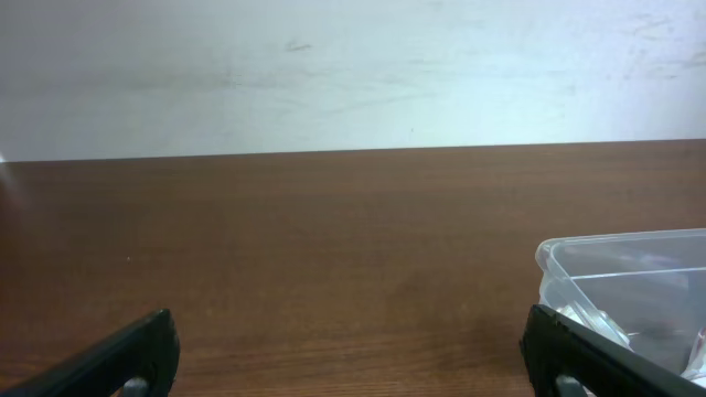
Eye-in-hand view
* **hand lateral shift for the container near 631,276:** 20.3 centimetres right
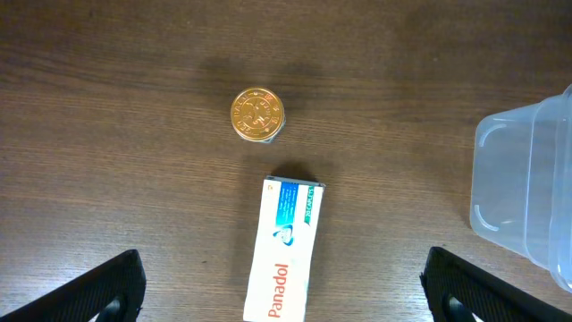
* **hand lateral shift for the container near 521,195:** 16.0 centimetres right
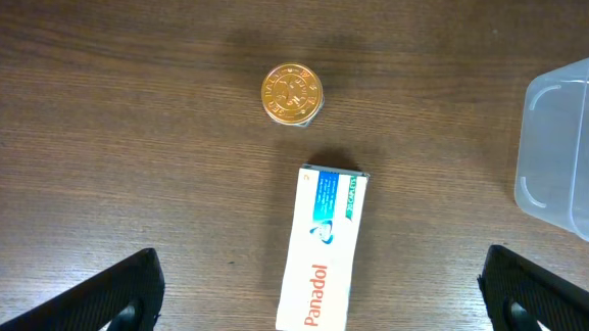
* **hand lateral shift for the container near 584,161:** 16.3 centimetres right
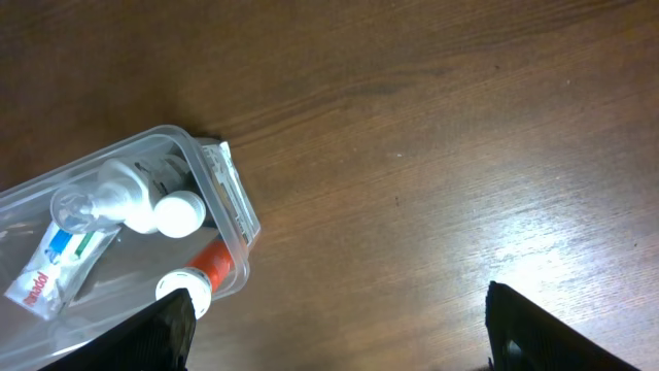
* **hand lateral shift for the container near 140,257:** 20.1 centimetres left
